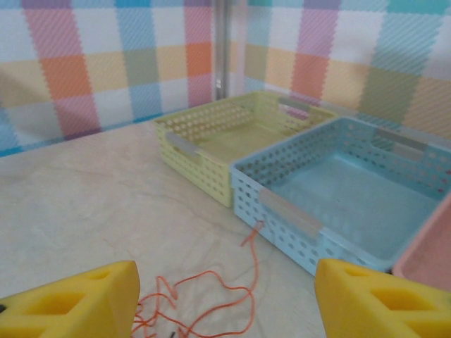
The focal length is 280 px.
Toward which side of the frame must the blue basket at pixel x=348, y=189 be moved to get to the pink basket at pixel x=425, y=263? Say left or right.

Right.

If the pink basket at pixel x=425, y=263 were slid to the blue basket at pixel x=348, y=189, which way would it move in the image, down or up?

Up.

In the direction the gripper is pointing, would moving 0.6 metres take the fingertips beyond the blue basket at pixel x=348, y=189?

Yes.

